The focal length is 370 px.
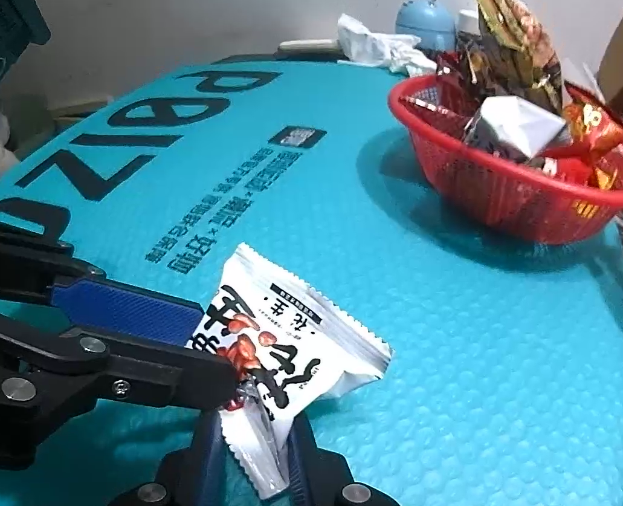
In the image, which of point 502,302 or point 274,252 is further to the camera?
point 274,252

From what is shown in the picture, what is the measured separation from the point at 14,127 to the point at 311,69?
3.439ft

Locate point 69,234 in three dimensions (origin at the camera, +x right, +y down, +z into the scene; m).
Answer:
(-0.171, -0.020, 0.226)

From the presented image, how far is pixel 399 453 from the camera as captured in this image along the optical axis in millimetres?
116

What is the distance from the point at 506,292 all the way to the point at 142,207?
0.756ft

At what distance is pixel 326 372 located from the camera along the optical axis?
10.5cm

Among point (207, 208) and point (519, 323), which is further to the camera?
point (207, 208)

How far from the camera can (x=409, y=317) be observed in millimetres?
162

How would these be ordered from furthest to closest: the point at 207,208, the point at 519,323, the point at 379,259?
the point at 207,208 > the point at 379,259 > the point at 519,323

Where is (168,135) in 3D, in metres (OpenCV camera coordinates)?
(-0.132, -0.118, 0.330)

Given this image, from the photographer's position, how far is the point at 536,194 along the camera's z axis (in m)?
0.149

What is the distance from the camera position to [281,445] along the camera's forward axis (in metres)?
0.096

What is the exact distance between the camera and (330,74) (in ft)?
1.416

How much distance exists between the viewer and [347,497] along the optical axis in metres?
0.067

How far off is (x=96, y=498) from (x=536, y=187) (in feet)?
0.736

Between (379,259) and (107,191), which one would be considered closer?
(379,259)

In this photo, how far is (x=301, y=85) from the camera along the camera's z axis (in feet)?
1.333

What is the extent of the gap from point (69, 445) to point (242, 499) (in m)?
0.080

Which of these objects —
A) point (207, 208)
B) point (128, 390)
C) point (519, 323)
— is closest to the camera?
point (128, 390)

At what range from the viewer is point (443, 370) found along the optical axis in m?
0.141

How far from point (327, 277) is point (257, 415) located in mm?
87

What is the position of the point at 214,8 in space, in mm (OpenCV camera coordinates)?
(-157, -473, 580)

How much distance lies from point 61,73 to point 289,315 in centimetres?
118.6
